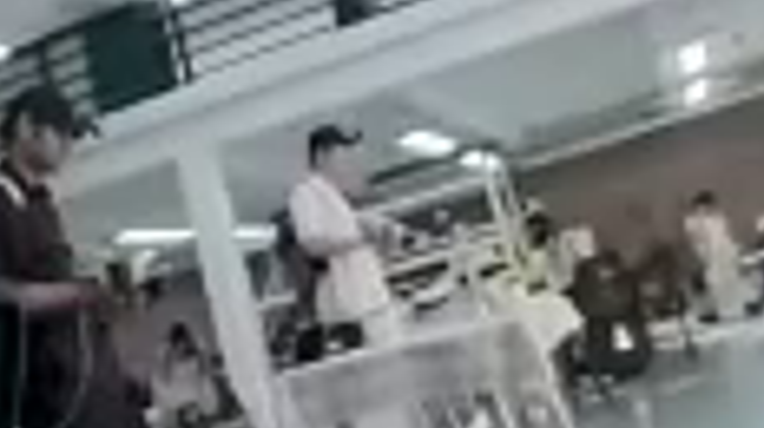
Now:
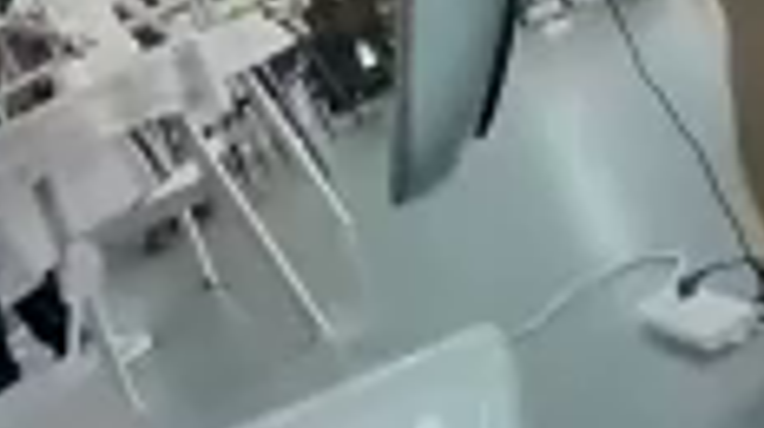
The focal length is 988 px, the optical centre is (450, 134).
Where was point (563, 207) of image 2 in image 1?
out of view
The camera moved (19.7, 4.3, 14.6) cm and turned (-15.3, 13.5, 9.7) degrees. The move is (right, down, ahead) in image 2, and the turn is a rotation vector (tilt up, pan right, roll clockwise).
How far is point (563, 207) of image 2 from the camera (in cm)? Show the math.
Match in image 1: out of view, so can't triangulate
Depth by eye ≈ 246.9 cm
